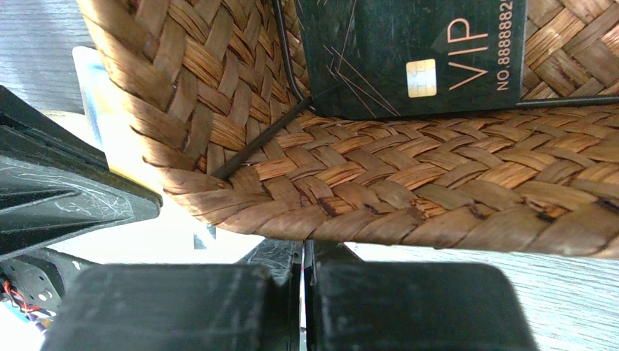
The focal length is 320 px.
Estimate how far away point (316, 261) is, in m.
0.081
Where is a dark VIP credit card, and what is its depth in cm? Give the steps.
Position in the image: (409, 51)
Endpoints: (306, 59), (523, 59)
Apparent span = 523 - 306 = 217 px
Physical span ≈ 6.6 cm
Depth = focal length × physical span / apparent span = 320 × 6.6 / 217 = 9.7 cm
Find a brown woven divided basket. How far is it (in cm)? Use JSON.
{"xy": [365, 190], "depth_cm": 6.5}
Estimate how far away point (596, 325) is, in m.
0.135
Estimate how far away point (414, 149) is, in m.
0.083
